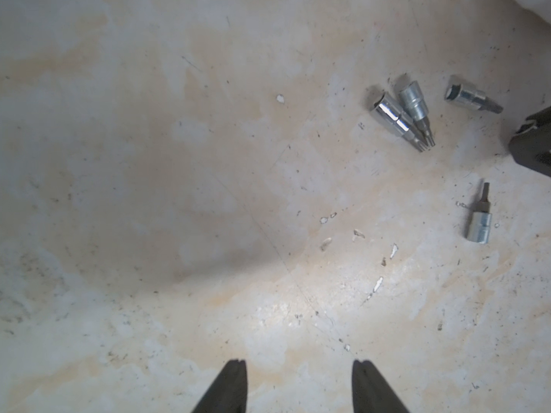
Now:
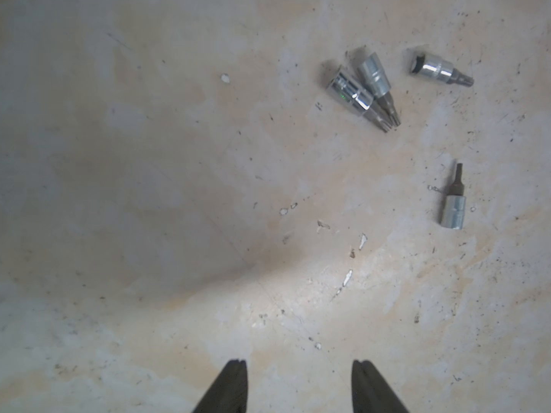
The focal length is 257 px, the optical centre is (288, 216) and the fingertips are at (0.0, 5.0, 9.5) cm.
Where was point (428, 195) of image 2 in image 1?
[456, 211]
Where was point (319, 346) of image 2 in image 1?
[348, 348]
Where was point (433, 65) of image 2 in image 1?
[468, 93]
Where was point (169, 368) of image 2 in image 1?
[209, 361]
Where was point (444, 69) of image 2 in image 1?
[478, 97]
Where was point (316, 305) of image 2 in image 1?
[347, 309]
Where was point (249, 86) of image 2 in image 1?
[301, 106]
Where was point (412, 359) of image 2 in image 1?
[433, 365]
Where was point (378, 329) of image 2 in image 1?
[403, 335]
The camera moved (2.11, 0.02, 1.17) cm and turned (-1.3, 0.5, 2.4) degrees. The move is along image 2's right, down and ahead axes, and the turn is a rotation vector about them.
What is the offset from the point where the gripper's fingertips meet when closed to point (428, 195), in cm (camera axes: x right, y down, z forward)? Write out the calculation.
Same point in image 1: (456, 211)
Lens distortion: small
With the camera's turn undone = (456, 211) rotated by (1.3, -0.5, -2.4) degrees = (453, 198)
Parallax in x = 453 - 428 = 25 px
Pixels from centre = 453 - 288 = 165 px
Depth = (focal length * move right - pixels from centre * move ahead) / parallax = (257 * 2.11 - 165 * 1.17) / 25 = (542.27 - 193.05) / 25 = 349.22 / 25 = 14.0 cm
Right of the camera = (x - centre x) * depth / focal length = (428 - 288) * 14.0 / 257 = 7.6 cm
Down from the camera = (y - centre y) * depth / focal length = (195 - 216) * 14.0 / 257 = -1.1 cm
From the fingertips = (right, down, depth) - fingertips = (7.6, -1.1, 14.0) - (0.0, 5.0, 9.5) = (7.6, -6.1, 4.5) cm
Between the fingers? no
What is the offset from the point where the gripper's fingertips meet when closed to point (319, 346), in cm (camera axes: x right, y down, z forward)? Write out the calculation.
Same point in image 1: (348, 348)
Lens distortion: small
With the camera's turn undone = (348, 348) rotated by (1.3, -0.5, -2.4) degrees = (350, 338)
Parallax in x = 350 - 319 = 31 px
Pixels from centre = 350 - 288 = 62 px
Depth = (focal length * move right - pixels from centre * move ahead) / parallax = (257 * 2.11 - 62 * 1.17) / 31 = (542.27 - 72.54) / 31 = 469.73 / 31 = 15.2 cm
Right of the camera ~ 1.8 cm
Down from the camera ~ 7.2 cm
From the fingertips = (right, down, depth) - fingertips = (1.8, 7.2, 15.2) - (0.0, 5.0, 9.5) = (1.8, 2.2, 5.7) cm
Between the fingers? no
